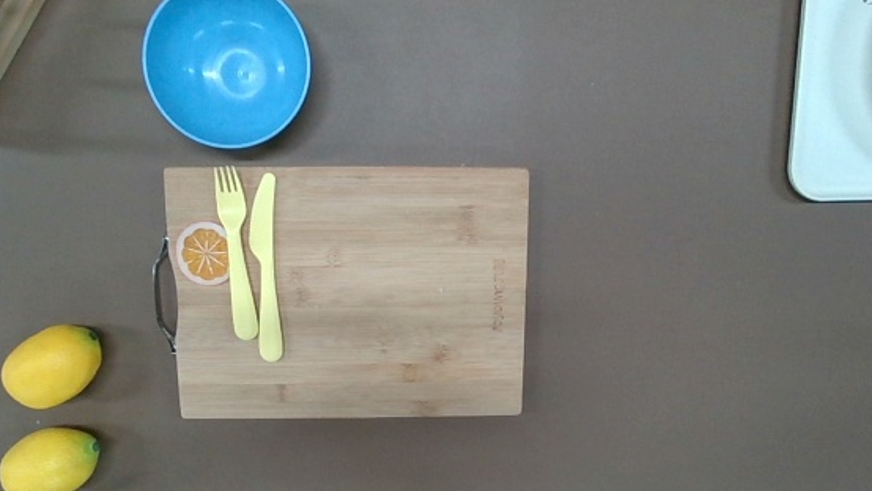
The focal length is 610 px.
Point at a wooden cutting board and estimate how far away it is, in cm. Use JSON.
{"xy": [402, 262], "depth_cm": 56.2}
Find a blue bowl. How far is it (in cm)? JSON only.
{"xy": [225, 57], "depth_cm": 52.6}
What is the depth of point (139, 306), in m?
0.569
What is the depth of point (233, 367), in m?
0.572
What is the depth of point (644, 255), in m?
0.584
